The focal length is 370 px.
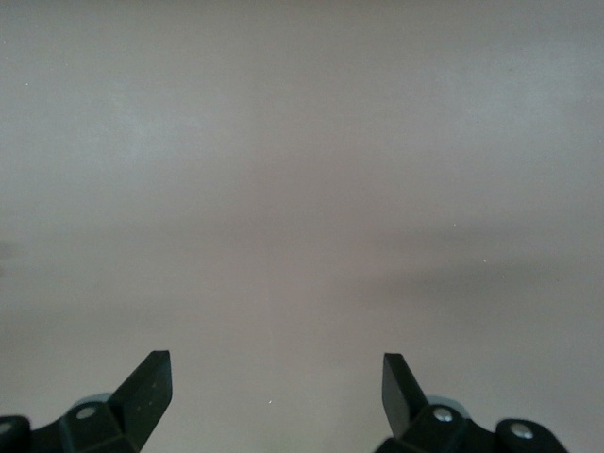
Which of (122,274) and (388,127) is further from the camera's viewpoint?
(122,274)

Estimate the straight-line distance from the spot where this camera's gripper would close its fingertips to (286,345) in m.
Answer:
0.456

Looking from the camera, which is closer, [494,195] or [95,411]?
[95,411]

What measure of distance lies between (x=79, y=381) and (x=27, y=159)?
0.369 m

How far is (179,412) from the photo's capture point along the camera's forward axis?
61.9cm

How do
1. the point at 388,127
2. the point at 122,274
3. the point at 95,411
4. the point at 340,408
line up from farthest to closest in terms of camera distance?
1. the point at 340,408
2. the point at 122,274
3. the point at 388,127
4. the point at 95,411

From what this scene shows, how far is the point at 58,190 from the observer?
555 millimetres

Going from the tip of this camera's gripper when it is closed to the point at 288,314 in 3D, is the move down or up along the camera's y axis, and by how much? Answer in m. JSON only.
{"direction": "down", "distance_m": 0.080}

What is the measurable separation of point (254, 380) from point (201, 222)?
0.279m

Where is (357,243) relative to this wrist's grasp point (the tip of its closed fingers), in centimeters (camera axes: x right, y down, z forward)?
(9.3, -3.6, 40.7)

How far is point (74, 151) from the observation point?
54.6 cm

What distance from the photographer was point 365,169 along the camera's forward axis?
21.74 inches

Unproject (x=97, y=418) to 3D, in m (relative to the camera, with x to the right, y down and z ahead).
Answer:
(-0.060, 0.055, 0.104)

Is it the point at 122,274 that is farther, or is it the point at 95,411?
the point at 122,274

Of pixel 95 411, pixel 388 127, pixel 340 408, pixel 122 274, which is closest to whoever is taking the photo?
pixel 95 411

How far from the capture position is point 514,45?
20.59 inches

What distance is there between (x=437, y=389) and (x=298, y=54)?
580 millimetres

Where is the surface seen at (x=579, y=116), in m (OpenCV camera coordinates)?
(0.411, -0.166, 0.540)

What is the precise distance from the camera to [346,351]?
1.972 ft

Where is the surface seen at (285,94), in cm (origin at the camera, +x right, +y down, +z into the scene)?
(-2.8, -19.5, 53.3)

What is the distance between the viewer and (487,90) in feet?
1.750

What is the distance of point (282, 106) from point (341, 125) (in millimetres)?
91

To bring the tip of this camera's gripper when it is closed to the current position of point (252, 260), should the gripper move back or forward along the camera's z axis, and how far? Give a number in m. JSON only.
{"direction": "forward", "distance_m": 0.411}

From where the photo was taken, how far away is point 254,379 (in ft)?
1.999

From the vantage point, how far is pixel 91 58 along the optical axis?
524 millimetres

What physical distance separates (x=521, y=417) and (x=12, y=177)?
91.5 centimetres

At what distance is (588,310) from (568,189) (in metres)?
0.204
